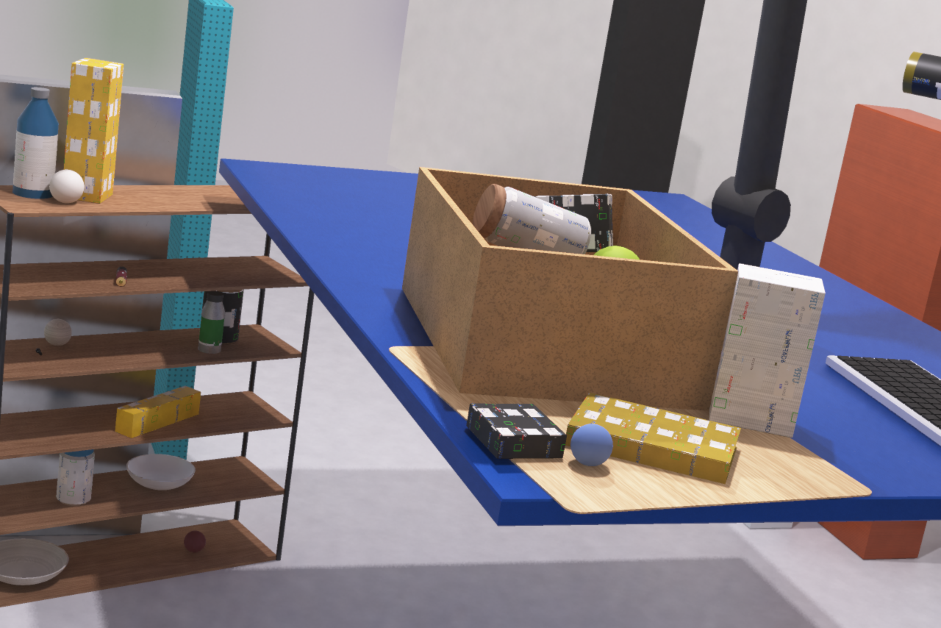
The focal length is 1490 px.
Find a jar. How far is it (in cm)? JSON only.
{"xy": [529, 222], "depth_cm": 179.0}
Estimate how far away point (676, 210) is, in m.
2.851
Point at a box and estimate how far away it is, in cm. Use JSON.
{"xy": [516, 431], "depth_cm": 150.6}
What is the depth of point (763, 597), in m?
3.147
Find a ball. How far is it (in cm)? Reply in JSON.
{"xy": [591, 445], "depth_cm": 149.3}
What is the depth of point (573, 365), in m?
1.687
